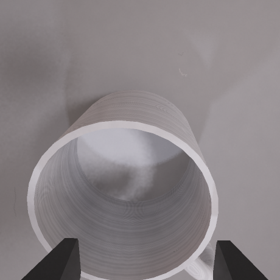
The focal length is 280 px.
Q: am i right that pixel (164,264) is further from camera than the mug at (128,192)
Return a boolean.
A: false
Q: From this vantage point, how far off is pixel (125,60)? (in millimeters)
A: 178 millimeters
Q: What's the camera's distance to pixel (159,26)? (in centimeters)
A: 17.1 centimeters
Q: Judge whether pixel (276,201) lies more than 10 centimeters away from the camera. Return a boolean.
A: true
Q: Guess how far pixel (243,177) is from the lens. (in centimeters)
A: 20.1 centimeters
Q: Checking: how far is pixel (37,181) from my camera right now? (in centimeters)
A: 12.3 centimeters
